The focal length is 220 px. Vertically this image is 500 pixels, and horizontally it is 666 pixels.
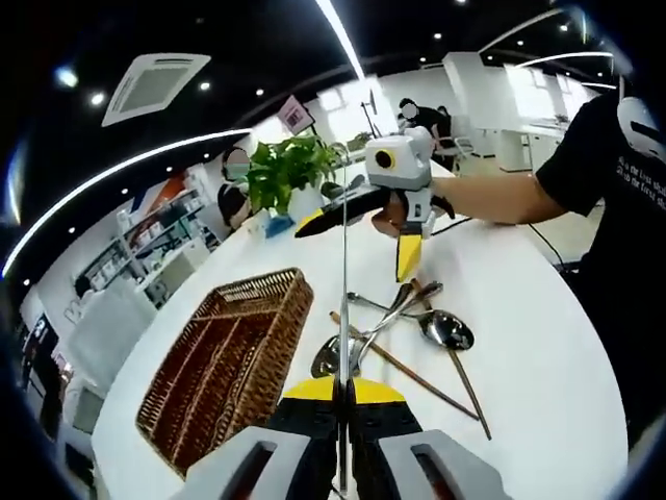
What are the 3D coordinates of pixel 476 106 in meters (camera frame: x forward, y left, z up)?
(2.559, -2.325, 2.926)

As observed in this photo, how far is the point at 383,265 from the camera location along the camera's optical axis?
36.4 centimetres

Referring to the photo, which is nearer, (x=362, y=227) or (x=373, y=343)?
(x=373, y=343)

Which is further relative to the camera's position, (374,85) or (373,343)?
(374,85)

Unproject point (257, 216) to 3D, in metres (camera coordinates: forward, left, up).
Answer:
(0.789, 0.341, 0.214)

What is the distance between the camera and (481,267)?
272 mm

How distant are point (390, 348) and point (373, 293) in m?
0.103

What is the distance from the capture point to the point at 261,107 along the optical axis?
3.627m

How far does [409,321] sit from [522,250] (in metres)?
0.219

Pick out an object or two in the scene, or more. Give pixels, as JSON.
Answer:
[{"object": "table", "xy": [541, 344]}]

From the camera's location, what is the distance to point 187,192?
4.232 metres

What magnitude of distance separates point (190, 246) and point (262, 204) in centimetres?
252.8

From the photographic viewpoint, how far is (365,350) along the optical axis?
0.789 ft

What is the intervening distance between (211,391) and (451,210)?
1.280 feet

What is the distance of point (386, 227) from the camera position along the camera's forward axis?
0.996ft

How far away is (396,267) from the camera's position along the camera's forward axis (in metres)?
0.192

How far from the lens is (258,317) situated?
11.63 inches

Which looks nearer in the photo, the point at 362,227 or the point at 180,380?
the point at 180,380
